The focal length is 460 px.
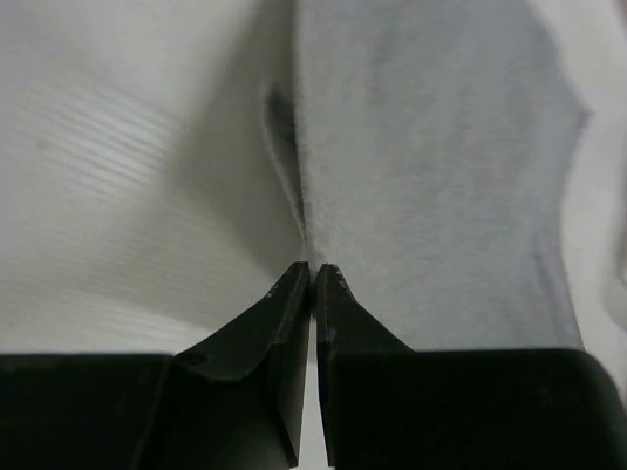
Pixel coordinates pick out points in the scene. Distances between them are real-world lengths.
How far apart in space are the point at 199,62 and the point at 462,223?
0.729ft

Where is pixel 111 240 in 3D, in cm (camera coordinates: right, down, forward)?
(-8.1, 0.2, 18.6)

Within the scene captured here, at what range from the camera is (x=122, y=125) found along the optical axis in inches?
7.22

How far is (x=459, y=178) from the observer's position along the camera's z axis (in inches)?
13.05

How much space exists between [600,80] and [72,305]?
1.919 feet

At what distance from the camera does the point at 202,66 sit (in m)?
0.202

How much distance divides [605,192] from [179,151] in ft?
1.825

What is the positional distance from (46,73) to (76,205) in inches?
1.92

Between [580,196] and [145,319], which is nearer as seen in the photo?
[145,319]

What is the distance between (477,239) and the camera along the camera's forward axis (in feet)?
1.159

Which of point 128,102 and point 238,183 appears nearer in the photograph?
point 128,102

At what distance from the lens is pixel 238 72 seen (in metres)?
0.214

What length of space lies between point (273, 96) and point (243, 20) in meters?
0.037

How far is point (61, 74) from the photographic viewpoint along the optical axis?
168 mm

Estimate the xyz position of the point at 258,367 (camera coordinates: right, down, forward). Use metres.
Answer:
(-0.008, 0.019, 0.068)

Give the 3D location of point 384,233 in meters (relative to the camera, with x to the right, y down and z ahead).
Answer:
(0.045, -0.001, 0.283)

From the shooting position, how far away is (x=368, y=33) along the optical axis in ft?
0.855

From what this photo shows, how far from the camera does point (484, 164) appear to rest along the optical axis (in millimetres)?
352

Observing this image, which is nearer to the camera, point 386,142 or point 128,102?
point 128,102

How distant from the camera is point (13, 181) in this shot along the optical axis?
0.162 meters

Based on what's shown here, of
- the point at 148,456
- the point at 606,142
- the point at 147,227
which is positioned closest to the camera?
the point at 148,456

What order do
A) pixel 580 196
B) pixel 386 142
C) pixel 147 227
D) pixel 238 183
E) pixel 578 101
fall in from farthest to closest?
pixel 580 196
pixel 578 101
pixel 386 142
pixel 238 183
pixel 147 227

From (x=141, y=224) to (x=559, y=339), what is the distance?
1.468 ft
